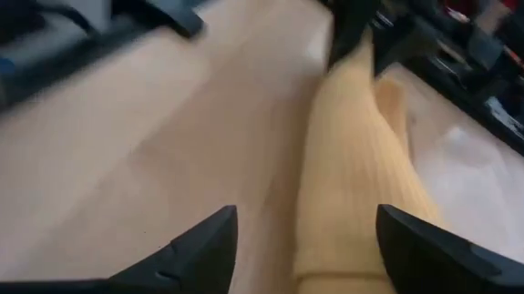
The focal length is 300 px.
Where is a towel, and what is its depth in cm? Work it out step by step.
Location: (359, 176)
Edges: (301, 180), (423, 187)
Apparent size = √((423 − 301)² + (187 − 180)²) = 122 px
True size ≈ 6.3 cm
Depth = focal length × true size / apparent size = 300 × 6.3 / 122 = 15.5 cm
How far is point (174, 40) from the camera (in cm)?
20.1
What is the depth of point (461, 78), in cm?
44.7
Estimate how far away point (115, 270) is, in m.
0.11
